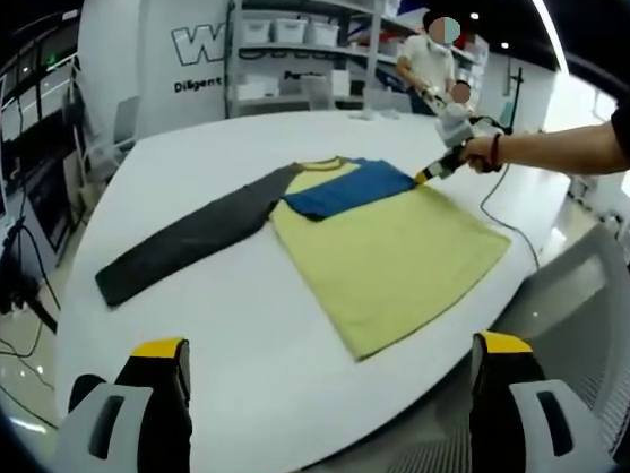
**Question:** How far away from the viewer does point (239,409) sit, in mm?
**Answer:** Close to 160 mm.

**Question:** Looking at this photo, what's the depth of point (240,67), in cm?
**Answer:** The camera is 207.3 cm from point (240,67).

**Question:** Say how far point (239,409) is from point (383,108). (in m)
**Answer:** My estimate is 1.669 m.

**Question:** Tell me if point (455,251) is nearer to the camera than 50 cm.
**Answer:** yes

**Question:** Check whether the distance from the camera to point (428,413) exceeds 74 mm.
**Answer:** yes

